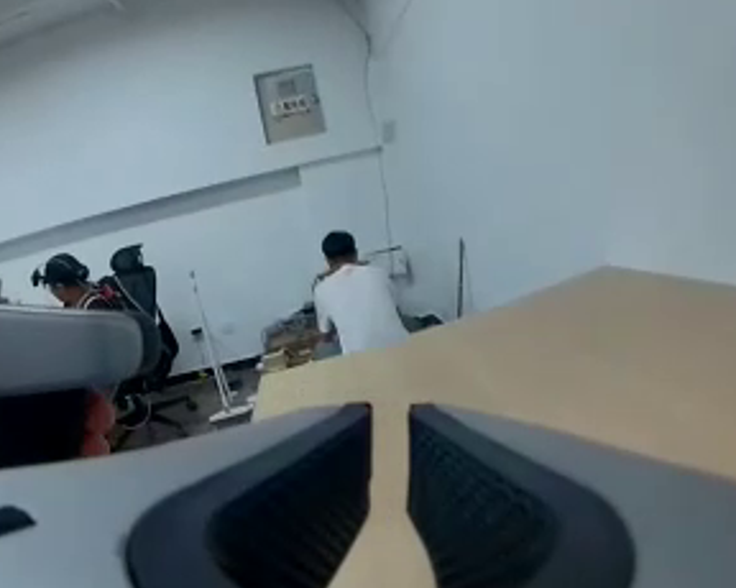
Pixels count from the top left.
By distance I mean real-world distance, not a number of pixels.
Distance of the point at column 277, row 24 relative to the point at column 727, row 221? -> 2.96 metres
Straight-line distance, the point at column 37, row 262 to the point at column 149, row 236? -> Somewhere around 1.03 metres.
How much distance separates the camera from the point at column 727, row 221? -> The depth is 0.61 metres.
Guess how far the point at column 37, row 262 is from the lens. -> It's roughly 2.57 metres from the lens.
How far off is the point at column 149, row 236 from whoever took this picture? -> Estimated at 2.69 metres.
Depth reading at the point at column 310, row 210? -> It's about 2.82 metres away.
What is the true 3D distance from the point at column 678, row 331 to the point at column 310, row 210? -> About 2.54 metres, straight-line.
Could you estimate how far the point at column 678, row 331 is from the camera? -> It's roughly 0.57 metres from the lens.
